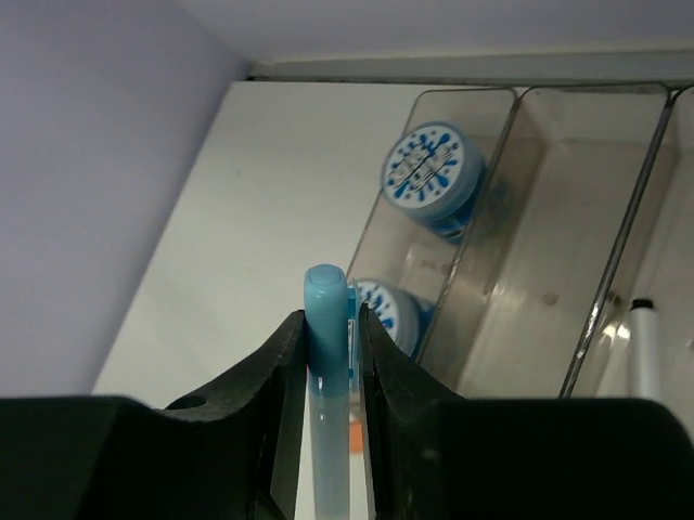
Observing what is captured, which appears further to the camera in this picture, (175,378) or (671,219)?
(175,378)

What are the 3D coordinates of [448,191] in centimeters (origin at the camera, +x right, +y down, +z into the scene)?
(5.9, -4.3, 25.3)

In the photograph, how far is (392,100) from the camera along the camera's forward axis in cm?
40.9

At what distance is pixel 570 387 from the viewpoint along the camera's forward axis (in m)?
0.237

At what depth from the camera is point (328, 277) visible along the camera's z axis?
13.5cm

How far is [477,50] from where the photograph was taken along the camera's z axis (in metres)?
0.369

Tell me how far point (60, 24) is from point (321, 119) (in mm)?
336

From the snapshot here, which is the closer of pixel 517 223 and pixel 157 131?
pixel 517 223

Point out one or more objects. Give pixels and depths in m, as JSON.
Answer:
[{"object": "light-blue stick", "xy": [324, 289], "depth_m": 0.132}, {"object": "white marker", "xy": [644, 348], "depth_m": 0.225}]

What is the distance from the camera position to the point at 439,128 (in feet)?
0.884

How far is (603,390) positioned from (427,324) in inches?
4.00

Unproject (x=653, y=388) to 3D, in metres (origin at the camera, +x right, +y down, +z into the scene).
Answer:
(0.156, 0.064, 0.218)

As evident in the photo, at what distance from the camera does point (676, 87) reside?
0.855ft

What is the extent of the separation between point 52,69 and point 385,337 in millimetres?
595

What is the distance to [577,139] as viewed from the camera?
282mm

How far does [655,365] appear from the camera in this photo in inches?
8.67

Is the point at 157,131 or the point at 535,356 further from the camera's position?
the point at 157,131

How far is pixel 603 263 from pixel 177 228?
53.5 cm
